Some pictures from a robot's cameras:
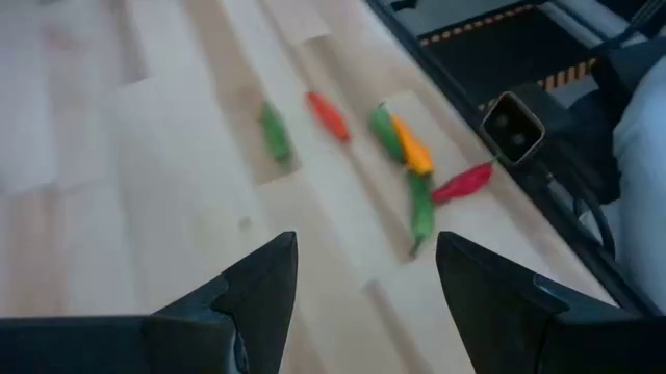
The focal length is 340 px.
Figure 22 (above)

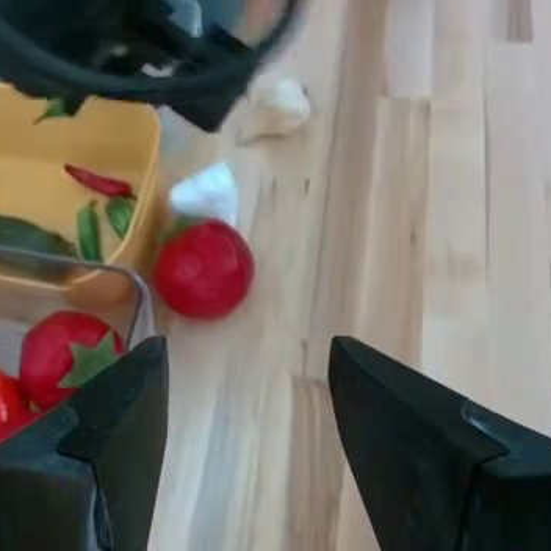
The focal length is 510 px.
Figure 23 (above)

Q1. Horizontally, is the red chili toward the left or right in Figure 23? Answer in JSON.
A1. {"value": "left"}

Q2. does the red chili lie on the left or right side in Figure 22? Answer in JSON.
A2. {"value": "right"}

